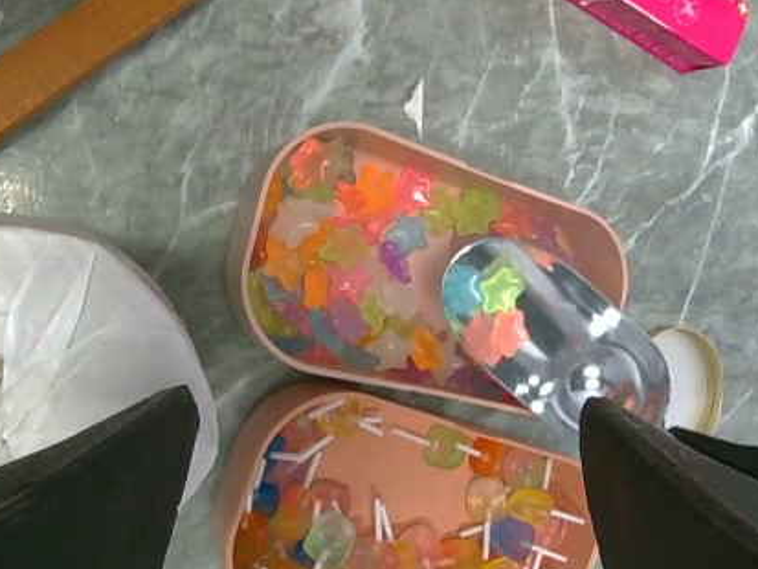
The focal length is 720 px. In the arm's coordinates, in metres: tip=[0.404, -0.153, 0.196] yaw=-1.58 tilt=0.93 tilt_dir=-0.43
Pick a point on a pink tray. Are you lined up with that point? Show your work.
Pink tray: at (384, 465)
Spot straight below the gripper: (198, 341)
Offset right in the picture ≈ 0.087 m
Offset up in the picture ≈ -0.062 m
Picture right, in the arm's axes = (cos(yaw), sin(yaw)) = (cos(-1.58), sin(-1.58)) = (-0.009, -1.000)
Picture up, in the arm's axes = (-sin(yaw), cos(yaw)) = (1.000, -0.009)
Move = offset right * picture right + offset up * picture up = 0.087 * (-0.009, -1.000) + (-0.062) * (1.000, -0.009) = (-0.063, -0.086) m
Target = tip + move = (0.404, -0.153) + (-0.063, -0.086) = (0.341, -0.239) m
Distance to move = sqrt((-0.063)^2 + (-0.086)^2) = 0.107 m
Lined up (within 0.02 m)? 0.107 >= 0.02, so no
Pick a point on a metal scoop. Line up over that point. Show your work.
Metal scoop: at (571, 351)
Spot straight below the gripper: (198, 341)
Offset right in the picture ≈ 0.138 m
Offset up in the picture ≈ -0.003 m
Picture right, in the arm's axes = (cos(yaw), sin(yaw)) = (cos(-1.58), sin(-1.58)) = (-0.009, -1.000)
Picture up, in the arm's axes = (-sin(yaw), cos(yaw)) = (1.000, -0.009)
Move = offset right * picture right + offset up * picture up = 0.138 * (-0.009, -1.000) + (-0.003) * (1.000, -0.009) = (-0.004, -0.138) m
Target = tip + move = (0.404, -0.153) + (-0.004, -0.138) = (0.400, -0.291) m
Distance to move = sqrt((-0.004)^2 + (-0.138)^2) = 0.138 m
Lined up already (within 0.02 m)? 0.138 >= 0.02, so no
